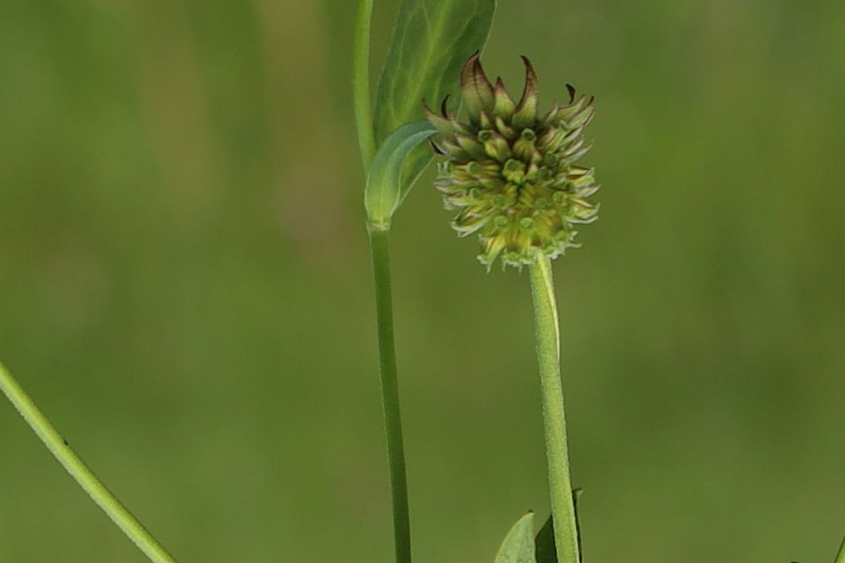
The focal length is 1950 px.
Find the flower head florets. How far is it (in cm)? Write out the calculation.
Pixel: (514, 166)
Edge pixels: (474, 56), (547, 256)
Apparent size = √((547 − 474)² + (256 − 56)²) = 213 px
Real size ≈ 1.6 cm
Depth = focal length × real size ÷ apparent size = 1950 × 1.6 ÷ 213 = 14.6 cm
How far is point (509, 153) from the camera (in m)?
0.14
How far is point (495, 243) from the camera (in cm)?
14.3
